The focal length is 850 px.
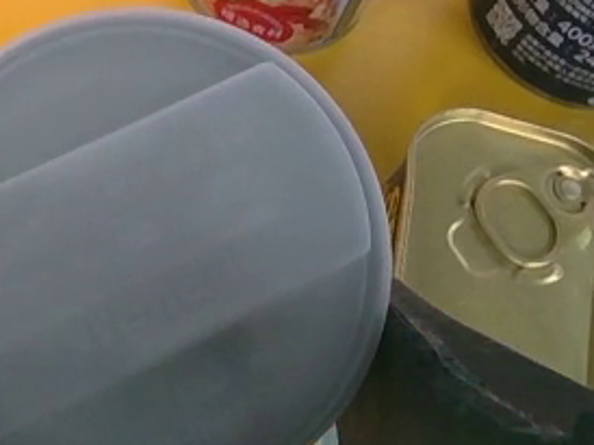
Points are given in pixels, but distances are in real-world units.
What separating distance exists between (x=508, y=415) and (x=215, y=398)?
0.136 ft

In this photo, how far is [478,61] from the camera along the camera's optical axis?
29.1 cm

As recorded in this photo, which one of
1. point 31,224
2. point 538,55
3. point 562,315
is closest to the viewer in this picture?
point 31,224

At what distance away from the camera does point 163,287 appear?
11.0 cm

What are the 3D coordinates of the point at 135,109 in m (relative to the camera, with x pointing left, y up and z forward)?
(0.022, 0.015, 0.114)

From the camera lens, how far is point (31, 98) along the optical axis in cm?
11.2

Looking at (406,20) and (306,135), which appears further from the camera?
(406,20)

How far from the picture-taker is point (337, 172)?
117 mm

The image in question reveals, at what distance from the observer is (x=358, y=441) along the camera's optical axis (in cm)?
12.8

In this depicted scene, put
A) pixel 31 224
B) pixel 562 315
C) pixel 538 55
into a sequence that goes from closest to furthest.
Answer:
1. pixel 31 224
2. pixel 562 315
3. pixel 538 55

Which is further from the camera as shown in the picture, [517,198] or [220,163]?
[517,198]

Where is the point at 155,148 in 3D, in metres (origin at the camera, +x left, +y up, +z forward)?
(0.019, 0.010, 0.112)

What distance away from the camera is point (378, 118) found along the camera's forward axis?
0.276 metres

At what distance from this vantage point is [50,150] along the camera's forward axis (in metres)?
0.111

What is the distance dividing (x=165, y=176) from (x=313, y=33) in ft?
0.536

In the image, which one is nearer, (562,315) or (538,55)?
(562,315)

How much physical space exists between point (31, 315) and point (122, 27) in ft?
0.138

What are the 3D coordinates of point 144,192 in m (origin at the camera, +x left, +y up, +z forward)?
(0.020, 0.004, 0.111)

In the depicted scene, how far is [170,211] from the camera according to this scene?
11.1 cm

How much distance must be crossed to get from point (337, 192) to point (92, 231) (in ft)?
0.109

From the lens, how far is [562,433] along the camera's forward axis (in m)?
0.076

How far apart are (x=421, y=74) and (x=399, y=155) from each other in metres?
0.031

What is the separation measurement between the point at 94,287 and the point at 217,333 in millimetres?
17
